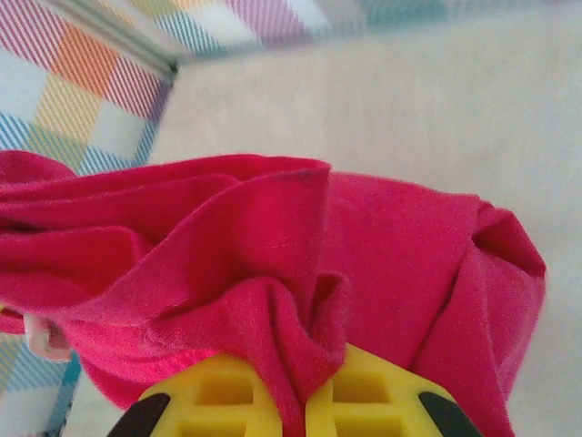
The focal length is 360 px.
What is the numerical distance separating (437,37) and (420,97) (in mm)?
65

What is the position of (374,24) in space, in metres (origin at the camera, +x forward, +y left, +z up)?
(0.419, -0.103, 0.231)

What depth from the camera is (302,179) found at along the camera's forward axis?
0.08 m

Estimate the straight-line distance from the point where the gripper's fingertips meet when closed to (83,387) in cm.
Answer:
64.9

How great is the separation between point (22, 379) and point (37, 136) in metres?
0.41

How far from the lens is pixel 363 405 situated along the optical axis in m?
0.06

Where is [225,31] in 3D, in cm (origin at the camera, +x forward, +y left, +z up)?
(53.5, 9.3, 28.4)

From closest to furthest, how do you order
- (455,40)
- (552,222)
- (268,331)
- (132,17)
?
(268,331) < (552,222) < (455,40) < (132,17)

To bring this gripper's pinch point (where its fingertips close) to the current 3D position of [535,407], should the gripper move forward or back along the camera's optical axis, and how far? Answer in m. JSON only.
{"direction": "forward", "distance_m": 0.154}

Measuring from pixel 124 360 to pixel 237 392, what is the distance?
0.05m

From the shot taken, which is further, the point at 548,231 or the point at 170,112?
the point at 170,112

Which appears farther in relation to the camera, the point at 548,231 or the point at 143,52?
the point at 143,52

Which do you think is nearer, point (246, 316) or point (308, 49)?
point (246, 316)

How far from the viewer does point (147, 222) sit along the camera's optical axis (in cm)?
10.1

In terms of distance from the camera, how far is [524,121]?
291 millimetres

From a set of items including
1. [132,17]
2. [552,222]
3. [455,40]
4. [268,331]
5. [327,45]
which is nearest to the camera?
[268,331]

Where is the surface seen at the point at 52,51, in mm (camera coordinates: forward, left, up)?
(558, 370, 265)

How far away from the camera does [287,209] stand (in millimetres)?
78

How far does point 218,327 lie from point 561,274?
0.28 m

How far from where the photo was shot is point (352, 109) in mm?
394

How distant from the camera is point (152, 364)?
4.00 inches

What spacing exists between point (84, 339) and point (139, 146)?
648 mm

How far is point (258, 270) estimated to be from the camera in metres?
0.08

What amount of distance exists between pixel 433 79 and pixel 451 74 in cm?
1.7

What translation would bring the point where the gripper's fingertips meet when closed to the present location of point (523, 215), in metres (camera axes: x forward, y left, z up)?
(0.184, -0.183, 0.039)

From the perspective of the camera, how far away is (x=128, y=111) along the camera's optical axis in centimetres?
66.4

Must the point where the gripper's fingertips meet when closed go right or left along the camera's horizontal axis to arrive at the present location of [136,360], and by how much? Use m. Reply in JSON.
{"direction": "left", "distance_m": 0.046}
